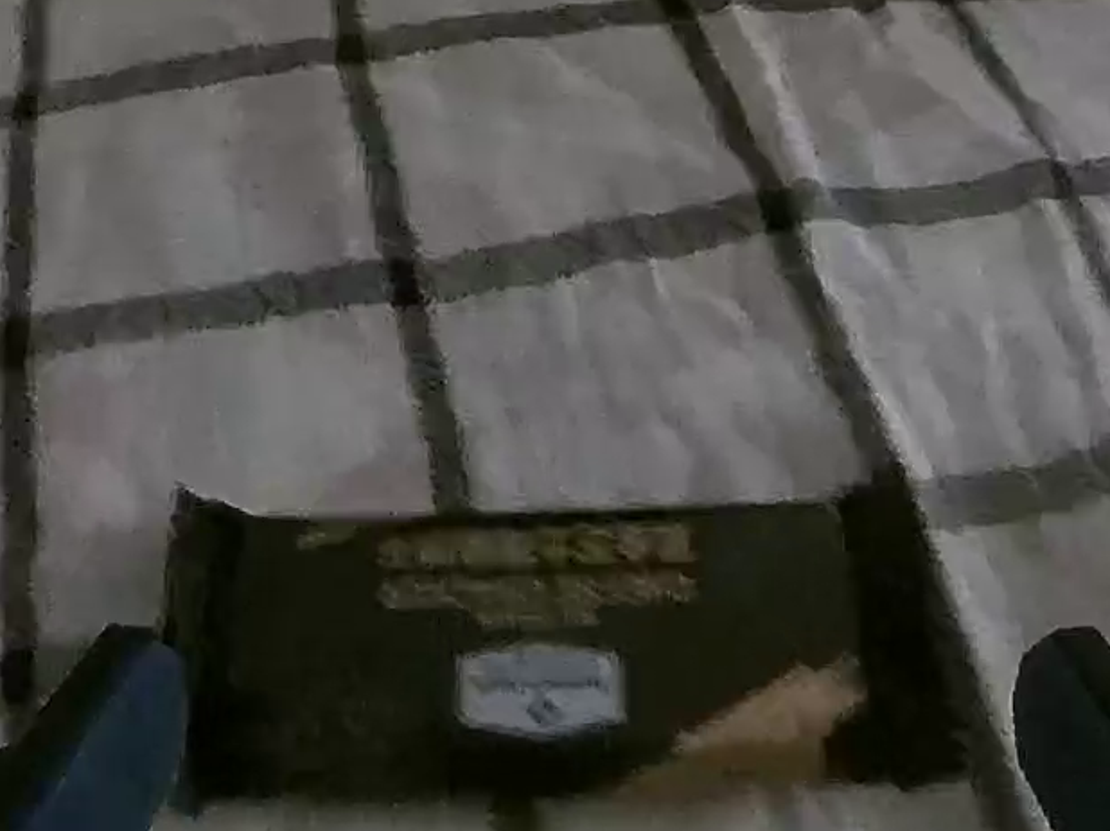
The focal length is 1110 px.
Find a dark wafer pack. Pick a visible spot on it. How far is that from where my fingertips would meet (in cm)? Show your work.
Where the fingertips would meet: at (597, 623), depth ≈ 13.1 cm
Dark wafer pack: at (554, 639), depth ≈ 12.2 cm
Forward = object depth - fingertip depth = 12.2 - 13.1 = -0.9 cm
Right of the fingertips ≈ -0.5 cm
Down from the fingertips ≈ 0.0 cm
Distance = √(forward² + right² + down²) = √((-0.9)² + (-0.5)² + 0.0²) = 1.0 cm
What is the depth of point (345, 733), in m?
0.116
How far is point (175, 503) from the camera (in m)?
0.129
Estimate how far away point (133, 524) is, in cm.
13.5
